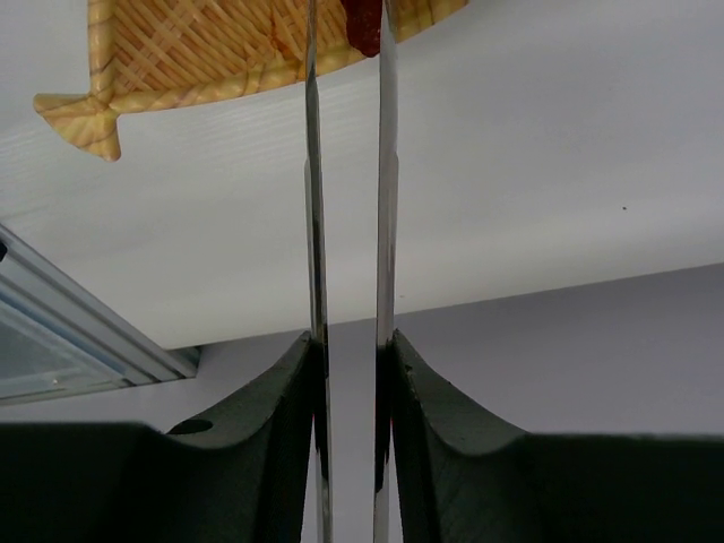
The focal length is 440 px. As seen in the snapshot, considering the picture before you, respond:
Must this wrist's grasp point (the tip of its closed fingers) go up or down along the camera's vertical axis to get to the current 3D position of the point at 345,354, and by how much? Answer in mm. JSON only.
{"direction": "down", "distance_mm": 51}

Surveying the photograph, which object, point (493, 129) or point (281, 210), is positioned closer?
point (493, 129)

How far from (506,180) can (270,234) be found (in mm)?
151

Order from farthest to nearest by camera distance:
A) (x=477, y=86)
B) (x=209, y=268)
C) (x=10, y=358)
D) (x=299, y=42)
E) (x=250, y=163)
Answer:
(x=10, y=358) > (x=209, y=268) > (x=250, y=163) > (x=477, y=86) > (x=299, y=42)

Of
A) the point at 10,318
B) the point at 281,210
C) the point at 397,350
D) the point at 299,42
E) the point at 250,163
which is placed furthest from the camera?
the point at 10,318

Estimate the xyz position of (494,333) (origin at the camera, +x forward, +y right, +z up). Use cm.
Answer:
(38.3, 11.5, -5.0)

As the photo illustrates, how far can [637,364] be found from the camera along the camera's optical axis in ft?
1.137

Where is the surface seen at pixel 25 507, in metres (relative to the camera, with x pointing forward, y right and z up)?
(0.031, -0.024, -0.016)

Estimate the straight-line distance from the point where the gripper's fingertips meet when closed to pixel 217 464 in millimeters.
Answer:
105

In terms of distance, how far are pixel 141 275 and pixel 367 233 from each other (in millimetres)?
169

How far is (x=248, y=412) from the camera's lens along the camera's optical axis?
80mm

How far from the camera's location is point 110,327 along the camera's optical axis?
38.0cm

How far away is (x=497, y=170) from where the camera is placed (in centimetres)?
25.4

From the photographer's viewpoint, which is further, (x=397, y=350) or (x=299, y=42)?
(x=299, y=42)

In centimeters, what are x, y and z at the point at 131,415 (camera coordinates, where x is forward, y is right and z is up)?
(45.5, -23.8, -14.5)

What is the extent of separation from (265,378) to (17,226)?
269 mm

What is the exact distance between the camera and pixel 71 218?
0.273m

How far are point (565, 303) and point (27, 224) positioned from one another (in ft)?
1.320

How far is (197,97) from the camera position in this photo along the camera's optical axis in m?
0.167

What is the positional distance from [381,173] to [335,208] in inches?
1.55

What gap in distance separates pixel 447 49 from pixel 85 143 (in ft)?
0.506

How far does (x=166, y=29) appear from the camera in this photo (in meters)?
0.153

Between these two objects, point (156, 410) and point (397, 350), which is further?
point (156, 410)

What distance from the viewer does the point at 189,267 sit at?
31.6cm

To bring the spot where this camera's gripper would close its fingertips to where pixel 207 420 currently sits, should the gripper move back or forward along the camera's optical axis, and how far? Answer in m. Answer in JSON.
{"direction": "back", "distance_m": 0.072}

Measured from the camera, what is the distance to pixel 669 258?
32.7cm

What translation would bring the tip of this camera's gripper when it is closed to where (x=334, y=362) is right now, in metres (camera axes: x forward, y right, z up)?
(0.251, -0.021, -0.058)
